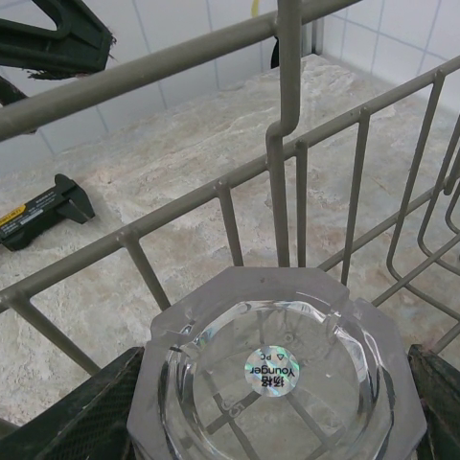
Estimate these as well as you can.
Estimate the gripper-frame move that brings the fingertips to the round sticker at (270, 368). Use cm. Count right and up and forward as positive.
(-0.2, -0.4, 0.4)
